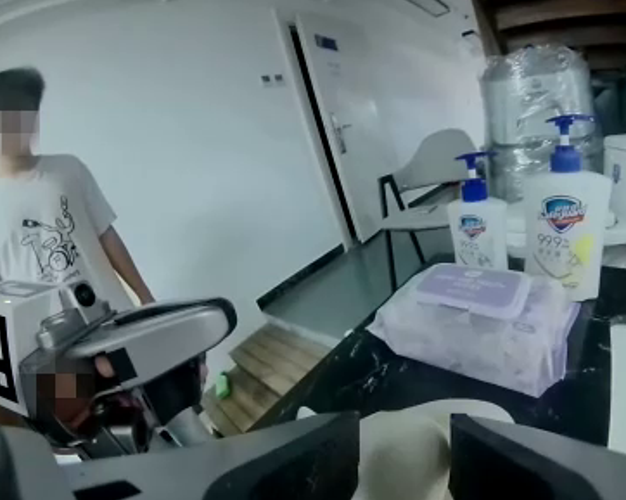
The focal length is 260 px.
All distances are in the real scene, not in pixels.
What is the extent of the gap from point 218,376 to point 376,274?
124.9cm

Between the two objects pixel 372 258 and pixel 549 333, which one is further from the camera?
pixel 372 258

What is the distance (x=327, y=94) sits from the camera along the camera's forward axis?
6.749 feet

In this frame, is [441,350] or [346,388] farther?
[346,388]

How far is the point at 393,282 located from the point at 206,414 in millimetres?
1294

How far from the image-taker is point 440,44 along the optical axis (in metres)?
2.958

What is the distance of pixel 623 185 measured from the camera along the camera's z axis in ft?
1.527

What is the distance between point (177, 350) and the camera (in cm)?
15.5

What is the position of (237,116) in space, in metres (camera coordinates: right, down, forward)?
(-0.534, -0.889, 1.768)

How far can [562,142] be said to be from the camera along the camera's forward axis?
0.173 m

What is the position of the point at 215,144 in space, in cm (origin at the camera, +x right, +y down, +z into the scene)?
(-64.2, -67.1, 170.5)

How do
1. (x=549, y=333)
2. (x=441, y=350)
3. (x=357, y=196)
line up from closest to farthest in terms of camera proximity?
1. (x=549, y=333)
2. (x=441, y=350)
3. (x=357, y=196)

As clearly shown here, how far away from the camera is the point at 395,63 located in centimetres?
249.9

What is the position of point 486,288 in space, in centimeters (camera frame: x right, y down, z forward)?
(13.7, 2.8, 17.7)

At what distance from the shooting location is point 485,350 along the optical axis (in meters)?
0.153

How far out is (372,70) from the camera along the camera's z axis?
2320 millimetres

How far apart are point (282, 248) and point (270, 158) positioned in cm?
64.9

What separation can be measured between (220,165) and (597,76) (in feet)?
8.416

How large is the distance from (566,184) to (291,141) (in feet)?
6.635

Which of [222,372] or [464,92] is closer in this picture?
[222,372]

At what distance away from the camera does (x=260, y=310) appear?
6.240ft

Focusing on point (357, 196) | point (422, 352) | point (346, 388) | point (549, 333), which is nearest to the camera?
point (549, 333)

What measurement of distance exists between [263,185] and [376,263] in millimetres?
978
